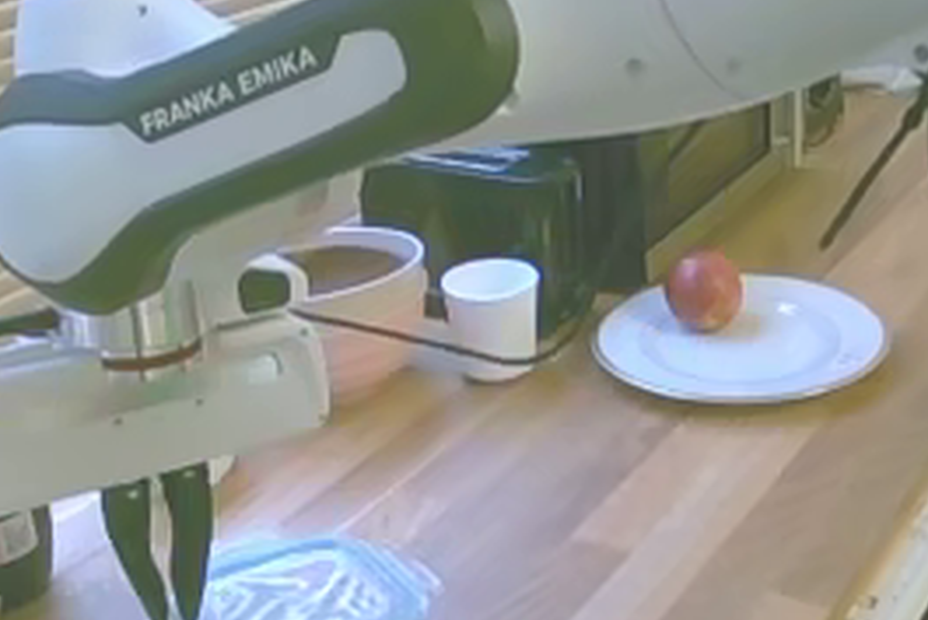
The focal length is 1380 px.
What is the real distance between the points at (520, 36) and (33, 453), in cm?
36.8
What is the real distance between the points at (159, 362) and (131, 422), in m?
0.04
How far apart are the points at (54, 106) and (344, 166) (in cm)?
12.7
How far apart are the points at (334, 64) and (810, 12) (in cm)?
16.3
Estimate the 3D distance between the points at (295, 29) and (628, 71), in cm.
11.7
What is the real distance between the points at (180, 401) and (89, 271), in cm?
19.4
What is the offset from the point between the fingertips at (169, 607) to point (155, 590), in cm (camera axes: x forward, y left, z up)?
-2.1, 0.2, 1.3
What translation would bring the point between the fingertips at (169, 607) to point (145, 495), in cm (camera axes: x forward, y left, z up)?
-4.1, 0.2, 6.7
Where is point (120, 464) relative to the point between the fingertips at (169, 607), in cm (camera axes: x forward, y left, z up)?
-6.2, 0.8, 8.5
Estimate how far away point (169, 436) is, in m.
0.73
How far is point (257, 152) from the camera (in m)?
0.50
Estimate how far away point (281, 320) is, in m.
0.74
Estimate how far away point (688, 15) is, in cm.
46.6
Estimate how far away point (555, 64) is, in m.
0.47
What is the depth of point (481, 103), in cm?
47.3
